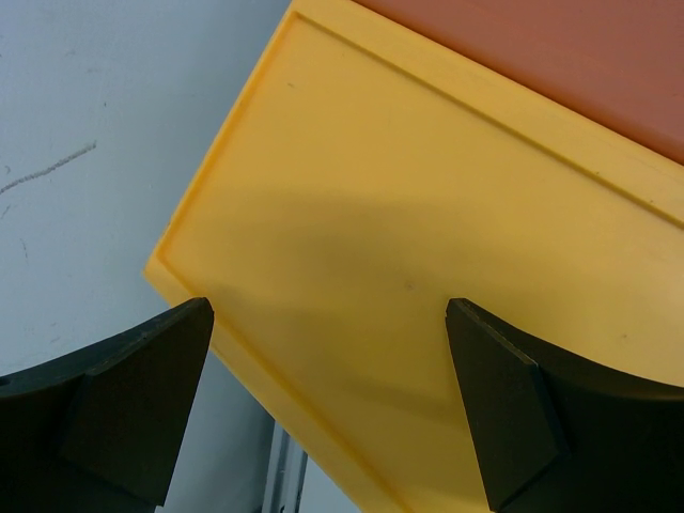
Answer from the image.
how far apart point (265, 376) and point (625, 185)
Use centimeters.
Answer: 14.5 centimeters.
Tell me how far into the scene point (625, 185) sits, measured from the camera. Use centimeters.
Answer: 12.7 centimeters.
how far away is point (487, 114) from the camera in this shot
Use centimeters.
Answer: 14.5 centimeters.
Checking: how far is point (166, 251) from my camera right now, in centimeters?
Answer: 19.8 centimeters.
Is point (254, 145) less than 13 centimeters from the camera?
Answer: Nope.
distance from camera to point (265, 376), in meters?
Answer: 0.171 meters.
